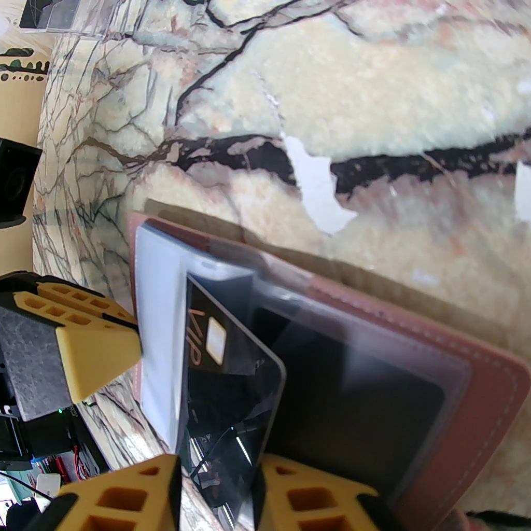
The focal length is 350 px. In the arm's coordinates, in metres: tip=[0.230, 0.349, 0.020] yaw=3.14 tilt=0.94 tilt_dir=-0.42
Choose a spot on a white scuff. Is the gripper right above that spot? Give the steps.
White scuff: pixel (316, 183)
Where the gripper would land: (276, 416)
Offset right in the picture ≈ 0.010 m
Offset up in the picture ≈ 0.070 m
Picture right, in the arm's axes = (cos(yaw), sin(yaw)) = (cos(3.14), sin(3.14)) = (-1.000, 0.002)
Picture up, in the arm's axes = (-sin(yaw), cos(yaw)) = (-0.002, -1.000)
Move = offset right × picture right + offset up × picture up = 0.010 × (-1.000, 0.002) + 0.070 × (-0.002, -1.000) = (-0.010, -0.070) m
New position = tip + move = (0.230, 0.349) + (-0.010, -0.070) = (0.220, 0.279) m
Distance to move = √((-0.010)² + (-0.070)²) = 0.071 m
Lined up (within 0.02 m)? 0.071 ≥ 0.02, so no
